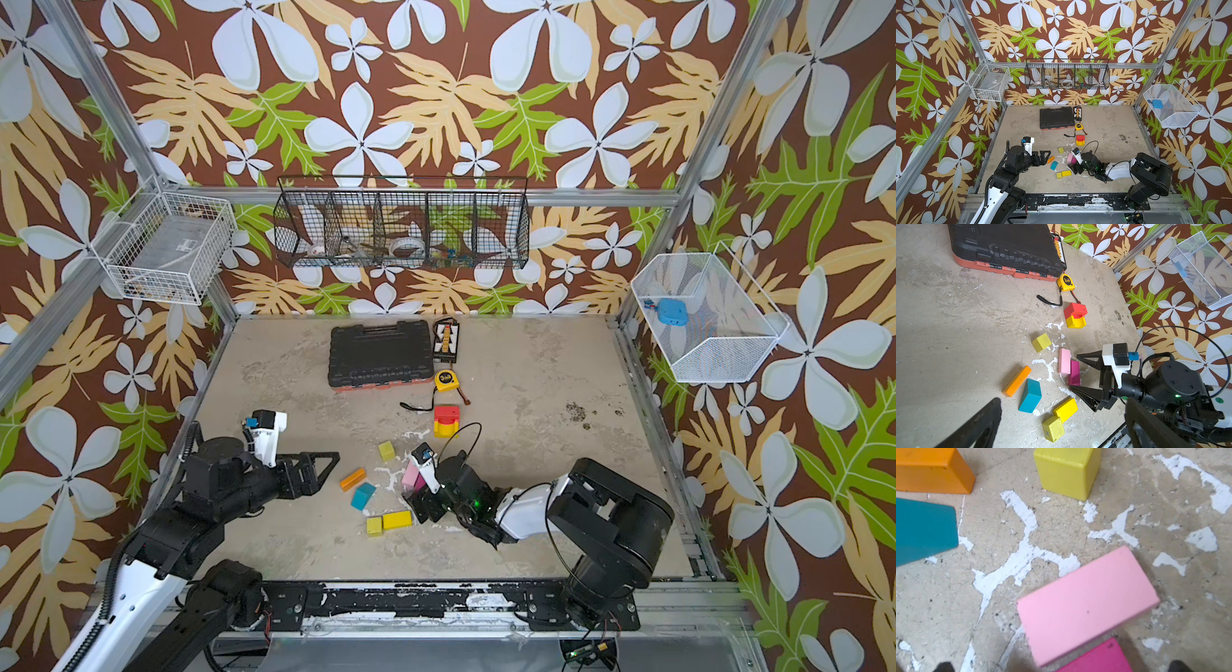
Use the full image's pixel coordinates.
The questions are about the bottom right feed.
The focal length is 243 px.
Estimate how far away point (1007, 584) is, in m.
0.134
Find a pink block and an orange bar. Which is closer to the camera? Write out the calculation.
Pink block: at (1084, 603), depth ~ 10.9 cm
Orange bar: at (920, 468), depth ~ 14.2 cm
Depths: 10.9 < 14.2
Closer: pink block
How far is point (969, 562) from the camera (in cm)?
14.2
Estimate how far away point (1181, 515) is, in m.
0.138
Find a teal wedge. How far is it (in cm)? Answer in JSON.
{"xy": [909, 529], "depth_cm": 13.4}
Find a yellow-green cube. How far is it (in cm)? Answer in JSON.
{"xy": [1067, 456], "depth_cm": 12.7}
